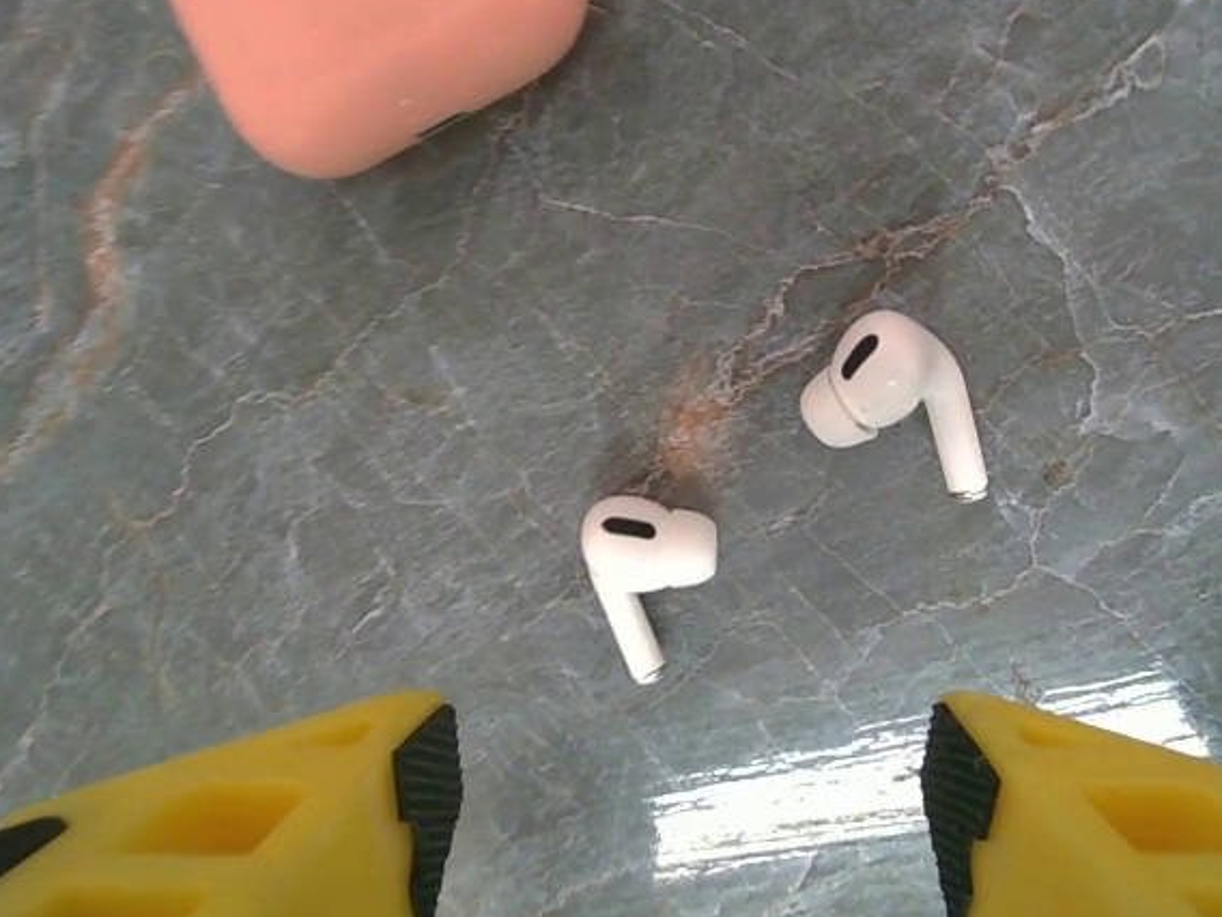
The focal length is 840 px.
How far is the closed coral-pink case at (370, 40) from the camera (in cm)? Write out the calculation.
Actual span ~ 5.6 cm
Edge pixels: (190, 40), (573, 40)
Span in pixels = 573 - 190 = 383 px
Distance from the camera = focal length * actual span / span in pixels = 840 * 5.6 / 383 = 12.3 cm
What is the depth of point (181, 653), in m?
0.168
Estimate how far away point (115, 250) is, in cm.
15.2
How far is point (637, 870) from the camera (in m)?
0.159
